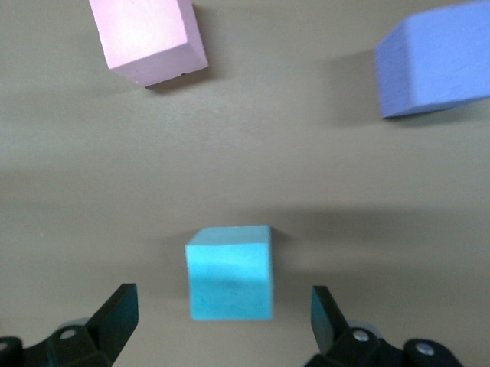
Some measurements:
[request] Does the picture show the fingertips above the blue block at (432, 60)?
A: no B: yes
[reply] A
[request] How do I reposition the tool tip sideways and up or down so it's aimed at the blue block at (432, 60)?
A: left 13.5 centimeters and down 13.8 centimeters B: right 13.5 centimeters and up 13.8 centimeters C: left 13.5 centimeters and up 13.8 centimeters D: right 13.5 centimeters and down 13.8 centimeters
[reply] B
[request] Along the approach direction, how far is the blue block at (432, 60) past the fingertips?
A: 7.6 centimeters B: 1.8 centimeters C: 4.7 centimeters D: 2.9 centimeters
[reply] C
